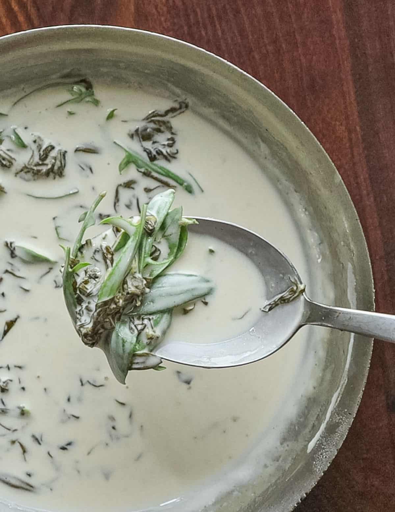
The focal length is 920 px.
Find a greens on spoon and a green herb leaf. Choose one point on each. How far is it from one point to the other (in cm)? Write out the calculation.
Greens on spoon: pixel (130, 283), depth ≈ 26.8 cm
Green herb leaf: pixel (122, 261), depth ≈ 26.7 cm
Offset in the image plane ≈ 0.7 cm
Depth offset = 26.8 - 26.7 = 0.1 cm
Total distance = √(offset in the image plane² + depth offset²) = √(0.7² + 0.1²) = 0.7 cm
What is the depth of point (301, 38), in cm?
30.9
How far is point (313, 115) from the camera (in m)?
0.308
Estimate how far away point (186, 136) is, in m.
0.310
